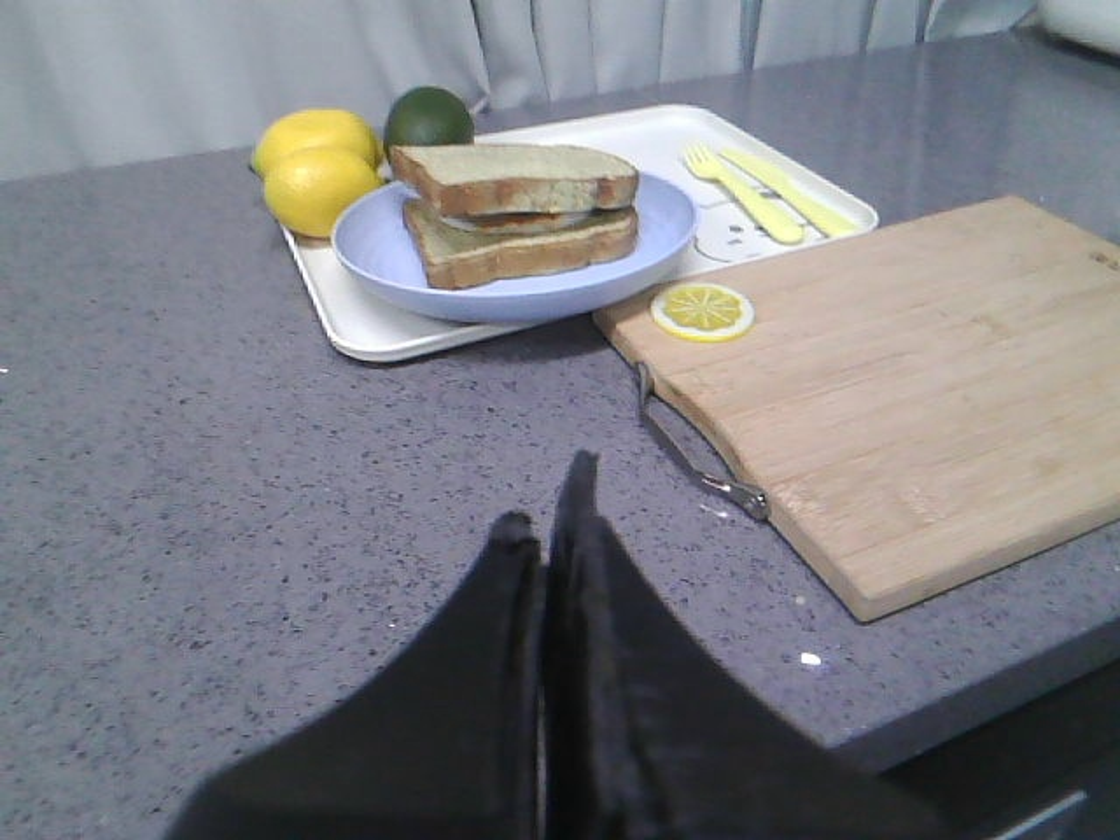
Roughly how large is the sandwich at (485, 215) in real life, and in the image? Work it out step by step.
Real size ≈ 14.8 cm
Edges: (404, 217), (635, 212)
Size in pixels = √((635 - 404)² + (217 - 212)²) = 231 px
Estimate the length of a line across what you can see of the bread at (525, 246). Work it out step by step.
Real size ≈ 13.1 cm
Edges: (416, 243), (631, 250)
Size in pixels = √((631 - 416)² + (250 - 243)²) = 215 px
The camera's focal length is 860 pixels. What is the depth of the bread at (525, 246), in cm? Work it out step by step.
Distance from the camera = focal length × real size / size in pixels = 860 × 13.1 / 215 = 52.4 cm
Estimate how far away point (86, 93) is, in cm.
66.1
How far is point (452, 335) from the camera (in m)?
0.472
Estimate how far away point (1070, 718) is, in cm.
40.0
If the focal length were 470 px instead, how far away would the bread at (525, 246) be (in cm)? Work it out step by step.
Distance from the camera = focal length × real size / size in pixels = 470 × 13.1 / 215 = 28.6 cm
